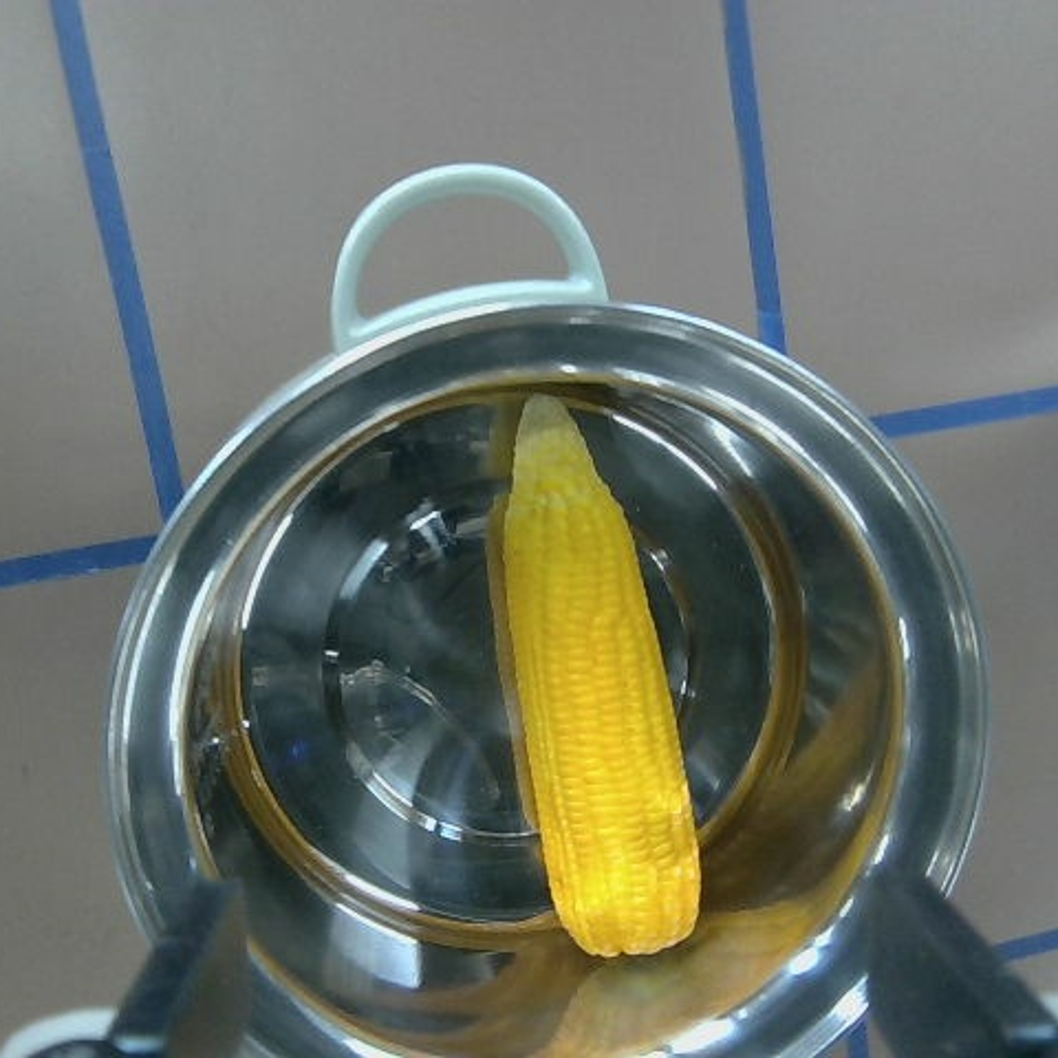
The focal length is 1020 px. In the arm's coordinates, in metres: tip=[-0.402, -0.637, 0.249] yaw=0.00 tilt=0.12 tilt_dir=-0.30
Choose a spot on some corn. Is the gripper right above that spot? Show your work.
Corn: at (611, 805)
Spot straight below the gripper: (435, 613)
Offset right in the picture ~ 0.048 m
Offset up in the picture ~ -0.048 m
Picture right, in the arm's axes = (cos(yaw), sin(yaw)) = (cos(0.00), sin(0.00)) = (1.000, 0.000)
Picture up, in the arm's axes = (-sin(yaw), cos(yaw)) = (0.000, 1.000)
Move = offset right * picture right + offset up * picture up = 0.048 * (1.000, 0.000) + (-0.048) * (0.000, 1.000) = (0.048, -0.048) m
Goal = tip + move = (-0.402, -0.637) + (0.048, -0.048) = (-0.354, -0.685) m
Length of the move = sqrt(0.048**2 + (-0.048)**2) = 0.068 m
Lined up (within 0.02 m)? 0.068 >= 0.02, so no
